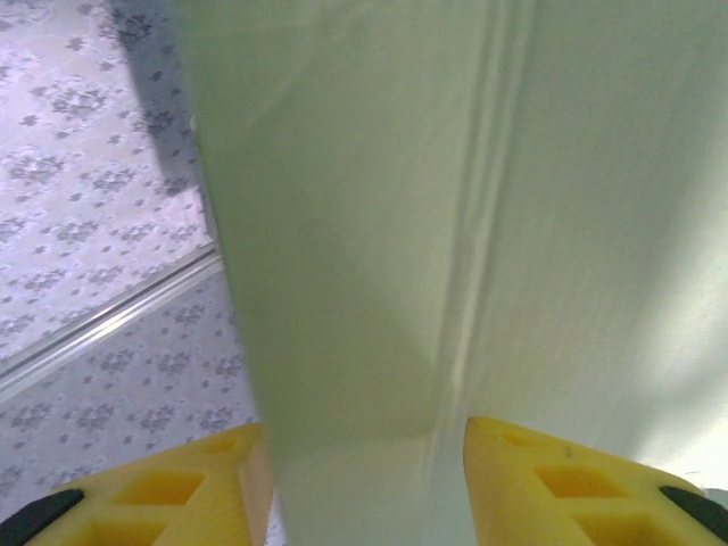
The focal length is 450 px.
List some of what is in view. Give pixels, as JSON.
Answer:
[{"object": "paper box", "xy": [455, 228]}]

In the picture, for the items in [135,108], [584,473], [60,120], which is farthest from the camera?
[135,108]

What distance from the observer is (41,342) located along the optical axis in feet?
2.183

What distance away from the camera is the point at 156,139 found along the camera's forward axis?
0.541m

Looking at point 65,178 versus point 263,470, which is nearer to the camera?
point 263,470

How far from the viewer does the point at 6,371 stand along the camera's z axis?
2.105 feet

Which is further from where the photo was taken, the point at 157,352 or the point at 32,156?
the point at 157,352

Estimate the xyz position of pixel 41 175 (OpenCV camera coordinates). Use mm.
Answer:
(-347, -105, 470)

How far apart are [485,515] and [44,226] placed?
607 millimetres

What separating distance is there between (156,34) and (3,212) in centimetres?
25.0

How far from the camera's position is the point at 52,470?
61.6cm

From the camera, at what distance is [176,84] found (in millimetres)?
502

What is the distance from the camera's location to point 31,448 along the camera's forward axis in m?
0.624

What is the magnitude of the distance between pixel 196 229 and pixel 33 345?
294 mm

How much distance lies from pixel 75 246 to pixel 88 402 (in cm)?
25.0

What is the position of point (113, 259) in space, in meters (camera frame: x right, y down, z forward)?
(-0.371, -0.020, 0.649)

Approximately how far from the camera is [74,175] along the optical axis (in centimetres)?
49.9

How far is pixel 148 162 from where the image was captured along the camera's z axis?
0.558 metres
